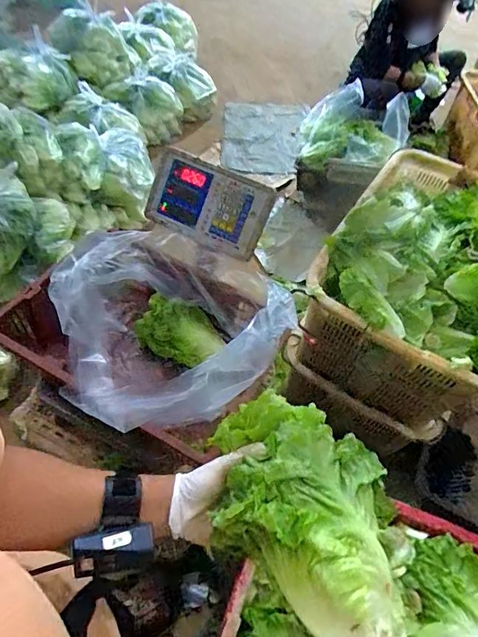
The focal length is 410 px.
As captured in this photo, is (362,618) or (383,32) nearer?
(362,618)

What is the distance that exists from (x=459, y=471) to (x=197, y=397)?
104.5 centimetres

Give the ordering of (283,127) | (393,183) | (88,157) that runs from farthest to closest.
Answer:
1. (283,127)
2. (88,157)
3. (393,183)

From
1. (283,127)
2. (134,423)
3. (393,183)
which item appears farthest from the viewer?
(283,127)

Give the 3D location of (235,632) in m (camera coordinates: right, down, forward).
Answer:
(-0.006, 0.531, 0.698)

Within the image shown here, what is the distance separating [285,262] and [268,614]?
58.54 inches

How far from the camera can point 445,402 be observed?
101.5 centimetres

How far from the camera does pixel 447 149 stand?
7.443 feet

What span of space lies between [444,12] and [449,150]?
66.3 centimetres

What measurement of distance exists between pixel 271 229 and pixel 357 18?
1.312m

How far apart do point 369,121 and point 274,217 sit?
2.143 feet

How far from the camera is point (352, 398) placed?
1147 millimetres

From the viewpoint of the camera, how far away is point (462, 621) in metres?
0.646

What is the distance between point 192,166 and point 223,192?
0.085 m

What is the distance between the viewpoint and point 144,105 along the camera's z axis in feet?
6.778

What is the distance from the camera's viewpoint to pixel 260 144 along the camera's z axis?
2.153 metres

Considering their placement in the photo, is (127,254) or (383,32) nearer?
(127,254)

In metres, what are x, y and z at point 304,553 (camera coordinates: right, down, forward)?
(0.053, 0.192, 0.337)

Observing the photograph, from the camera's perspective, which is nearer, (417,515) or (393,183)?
(417,515)

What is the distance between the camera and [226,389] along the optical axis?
64.7 cm

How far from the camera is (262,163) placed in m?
2.187

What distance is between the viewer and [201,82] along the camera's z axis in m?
2.275

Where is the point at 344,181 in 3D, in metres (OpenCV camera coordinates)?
(0.457, -0.595, 1.796)
